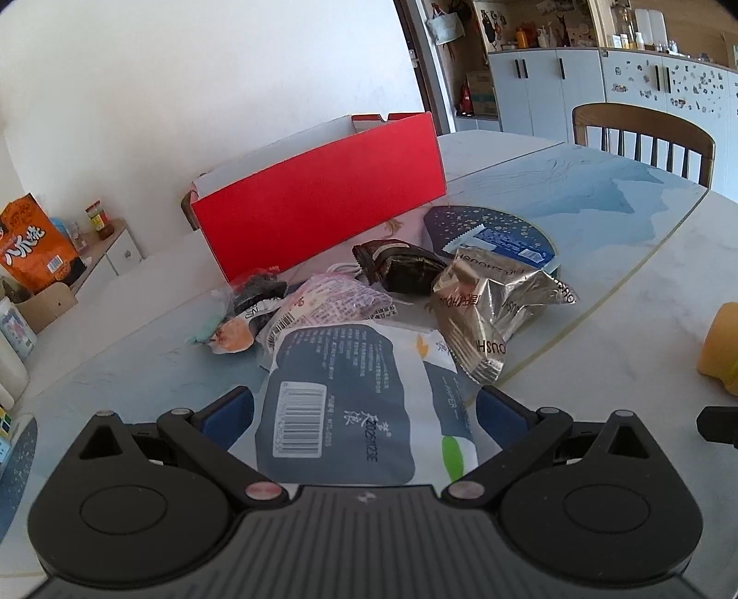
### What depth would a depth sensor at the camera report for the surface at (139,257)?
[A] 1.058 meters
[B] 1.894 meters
[A]

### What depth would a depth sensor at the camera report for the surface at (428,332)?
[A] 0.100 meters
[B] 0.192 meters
[B]

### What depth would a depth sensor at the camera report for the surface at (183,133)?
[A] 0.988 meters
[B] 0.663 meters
[A]

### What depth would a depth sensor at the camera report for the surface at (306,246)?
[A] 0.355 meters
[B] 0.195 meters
[A]

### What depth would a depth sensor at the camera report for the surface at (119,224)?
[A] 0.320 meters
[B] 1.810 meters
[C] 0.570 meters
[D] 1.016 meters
[D]

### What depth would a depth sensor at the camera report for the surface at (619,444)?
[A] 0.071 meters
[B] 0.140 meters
[A]

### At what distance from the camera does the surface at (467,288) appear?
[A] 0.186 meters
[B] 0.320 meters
[A]

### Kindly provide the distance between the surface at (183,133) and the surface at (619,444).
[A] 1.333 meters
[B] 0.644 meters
[A]

